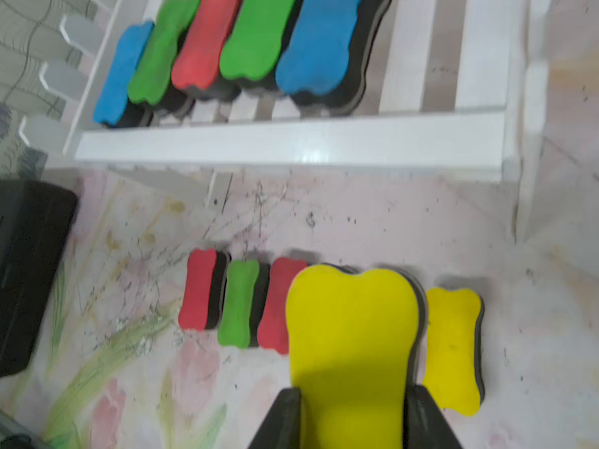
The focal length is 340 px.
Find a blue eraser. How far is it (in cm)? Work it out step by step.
Location: (113, 98)
Endpoints: (104, 124), (140, 24)
Size in the image = √((140 − 104)² + (124 − 24)²) = 106 px
Real size ≈ 7.0 cm
Depth = focal length × real size / size in the image = 340 × 7.0 / 106 = 22.5 cm
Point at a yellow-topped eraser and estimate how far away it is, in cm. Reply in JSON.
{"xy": [453, 378], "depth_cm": 21.4}
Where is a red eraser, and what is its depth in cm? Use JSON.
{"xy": [274, 334], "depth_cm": 28.0}
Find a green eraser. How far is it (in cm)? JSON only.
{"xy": [246, 289], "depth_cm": 30.0}
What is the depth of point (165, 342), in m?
0.354
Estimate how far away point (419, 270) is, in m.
0.262
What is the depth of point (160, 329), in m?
0.361
